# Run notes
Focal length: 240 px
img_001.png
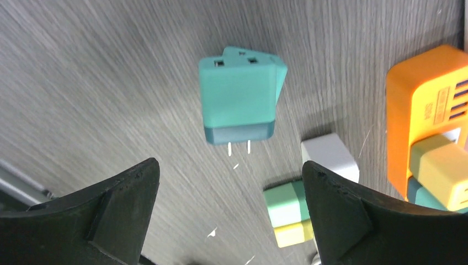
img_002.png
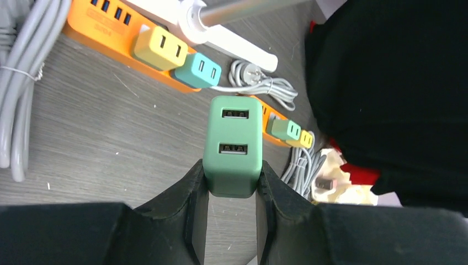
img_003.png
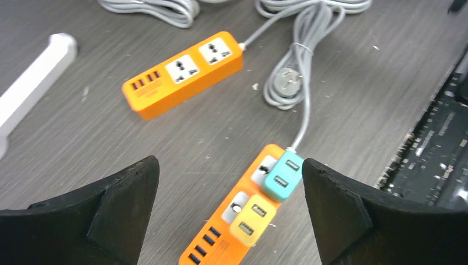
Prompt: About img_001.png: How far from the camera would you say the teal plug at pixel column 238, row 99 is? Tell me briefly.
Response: 0.126 m from the camera.

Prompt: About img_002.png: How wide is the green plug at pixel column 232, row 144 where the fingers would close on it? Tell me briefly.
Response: Close to 0.024 m.

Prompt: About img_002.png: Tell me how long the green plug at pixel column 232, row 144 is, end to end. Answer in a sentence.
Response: My estimate is 0.050 m.

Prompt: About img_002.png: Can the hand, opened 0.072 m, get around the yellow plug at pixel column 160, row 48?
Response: Yes.

